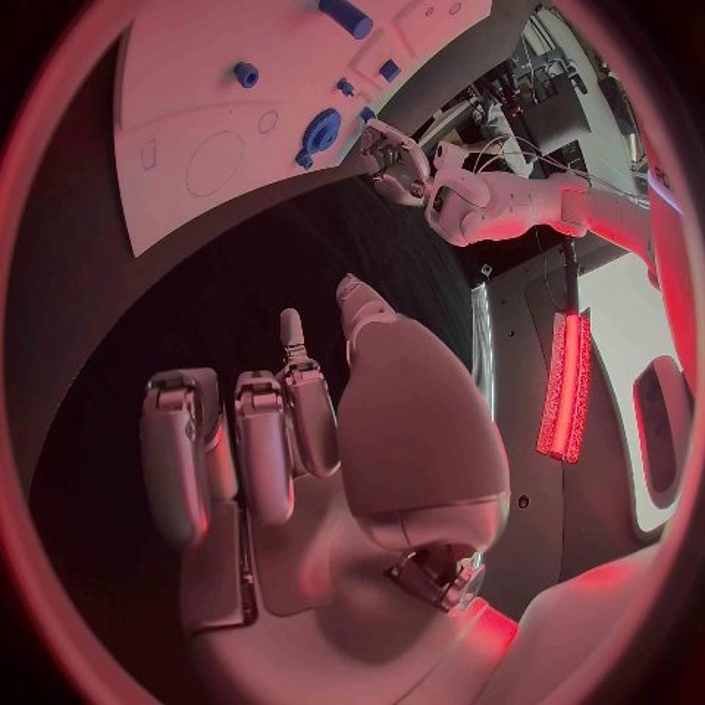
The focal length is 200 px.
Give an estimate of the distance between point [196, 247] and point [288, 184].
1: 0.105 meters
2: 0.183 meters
2: 0.183 meters
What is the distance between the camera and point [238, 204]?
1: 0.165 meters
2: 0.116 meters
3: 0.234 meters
3: 0.234 meters
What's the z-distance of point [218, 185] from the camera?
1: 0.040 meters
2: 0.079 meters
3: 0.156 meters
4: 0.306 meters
3: 0.156 meters
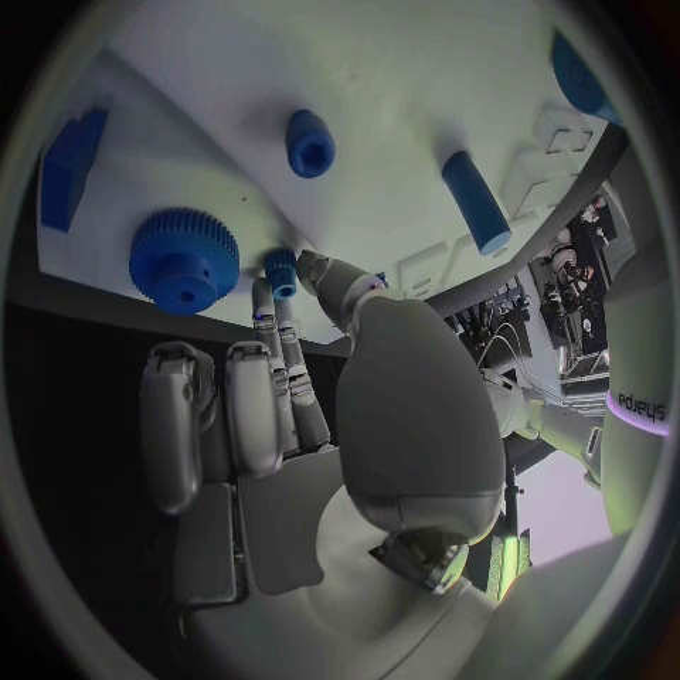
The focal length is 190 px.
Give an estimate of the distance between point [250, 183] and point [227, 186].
0.010 meters.
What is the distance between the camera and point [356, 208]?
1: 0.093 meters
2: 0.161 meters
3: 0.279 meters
1: 0.093 meters
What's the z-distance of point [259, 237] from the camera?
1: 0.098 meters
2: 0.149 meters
1: 0.098 meters
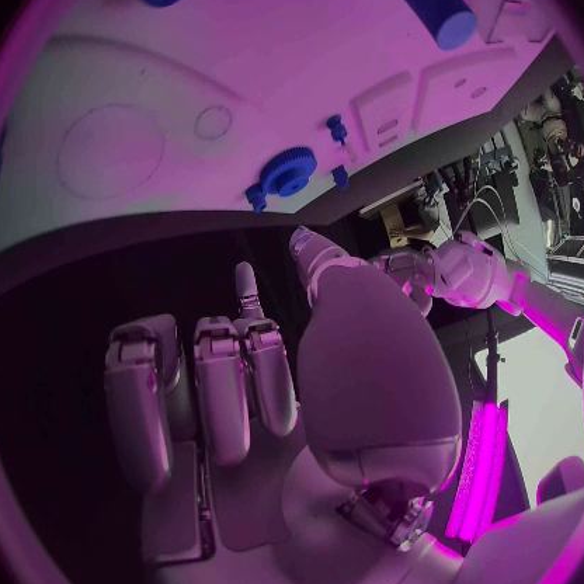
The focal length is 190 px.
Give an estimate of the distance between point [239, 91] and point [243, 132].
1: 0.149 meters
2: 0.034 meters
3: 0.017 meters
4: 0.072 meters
2: 0.034 meters
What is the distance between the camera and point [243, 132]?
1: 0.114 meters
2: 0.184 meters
1: 0.114 meters
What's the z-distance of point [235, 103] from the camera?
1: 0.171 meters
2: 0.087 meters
2: 0.087 meters
